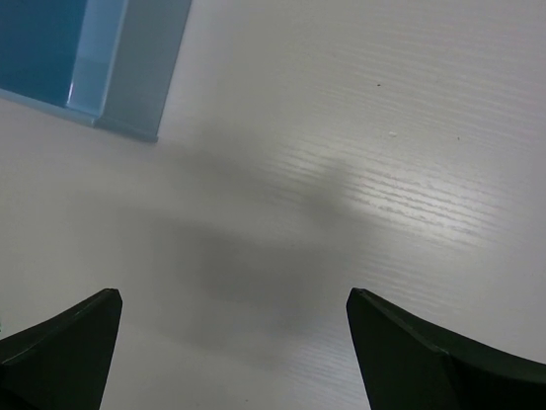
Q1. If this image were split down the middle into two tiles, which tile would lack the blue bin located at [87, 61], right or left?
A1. right

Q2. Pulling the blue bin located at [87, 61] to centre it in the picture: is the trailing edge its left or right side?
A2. left

